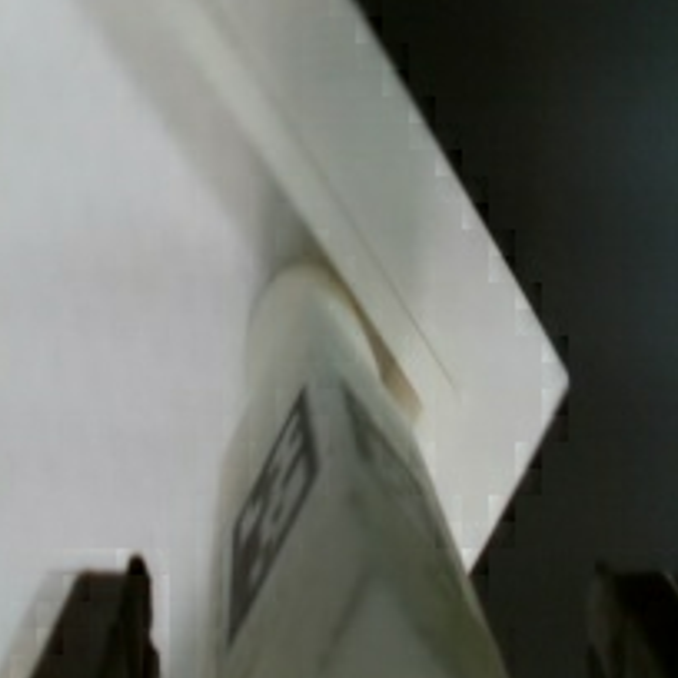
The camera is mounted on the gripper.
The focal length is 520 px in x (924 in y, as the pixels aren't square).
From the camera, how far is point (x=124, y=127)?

That's 131 mm.

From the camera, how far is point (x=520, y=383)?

That's 128 mm.

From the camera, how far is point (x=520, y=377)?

That's 128 mm.

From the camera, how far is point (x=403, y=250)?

That's 119 mm.

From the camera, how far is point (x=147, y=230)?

That's 135 mm.

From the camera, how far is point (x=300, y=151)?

That's 112 mm.

